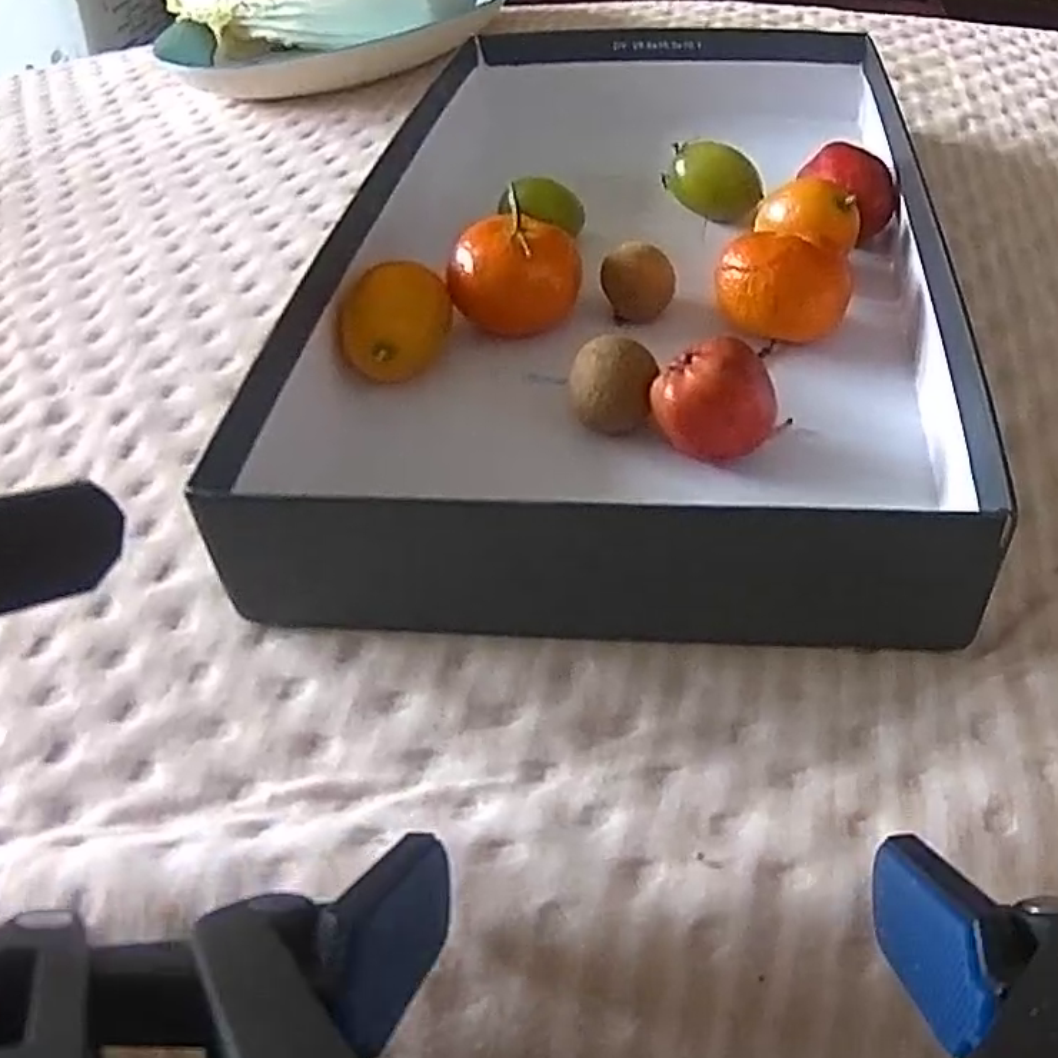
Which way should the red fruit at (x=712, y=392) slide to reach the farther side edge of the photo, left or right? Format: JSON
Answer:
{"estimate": "left"}
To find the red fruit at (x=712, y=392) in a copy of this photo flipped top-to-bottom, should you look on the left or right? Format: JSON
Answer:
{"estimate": "right"}
